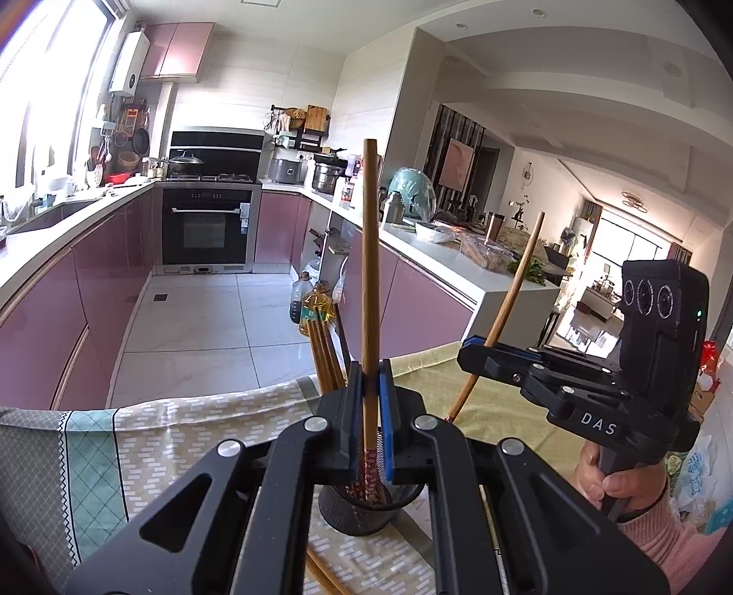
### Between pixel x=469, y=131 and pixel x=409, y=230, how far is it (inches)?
123.7 inches

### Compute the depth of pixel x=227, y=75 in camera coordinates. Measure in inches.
68.3 inches

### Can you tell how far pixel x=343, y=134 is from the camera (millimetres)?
2172 millimetres

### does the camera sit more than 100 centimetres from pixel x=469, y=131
yes

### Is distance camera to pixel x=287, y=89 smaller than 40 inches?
no

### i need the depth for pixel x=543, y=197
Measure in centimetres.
439.5 centimetres

